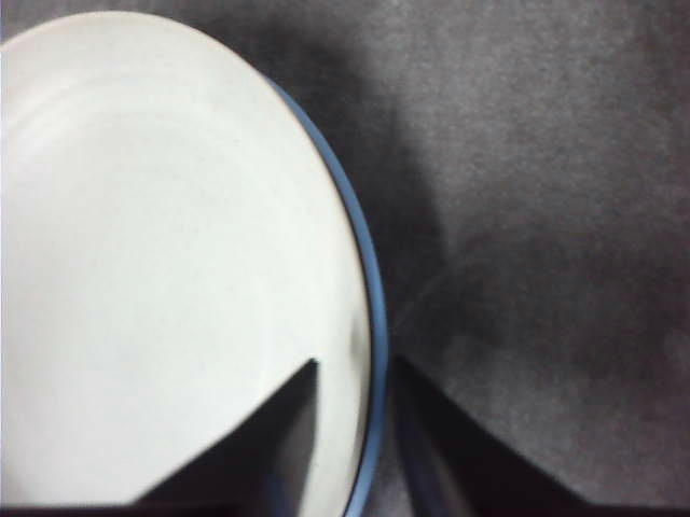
Guess how far the white plate at pixel (162,270) is from the lens. (in inches) A rough figure will do. Format: JSON

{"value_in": 7}

In three-dimensional space, how far apart are the white plate at pixel (162,270) and the point at (49,458)? (in inches) A rough figure will do. Format: JSON

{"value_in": 4}

Estimate how far from the lens the point at (446,428) is. (in inches) A rough figure will do. Format: JSON

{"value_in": 3}

